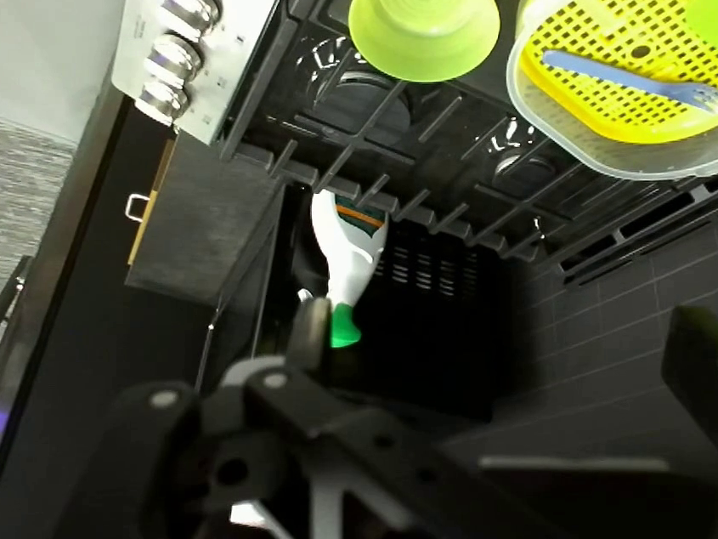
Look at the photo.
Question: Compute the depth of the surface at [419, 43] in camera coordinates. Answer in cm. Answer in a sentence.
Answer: The surface at [419, 43] appears at a camera distance of 53.7 cm.

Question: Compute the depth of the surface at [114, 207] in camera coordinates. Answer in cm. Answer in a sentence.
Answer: The surface at [114, 207] appears at a camera distance of 150.8 cm.

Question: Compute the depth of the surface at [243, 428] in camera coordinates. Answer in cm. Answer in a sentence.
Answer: The surface at [243, 428] appears at a camera distance of 11.1 cm.

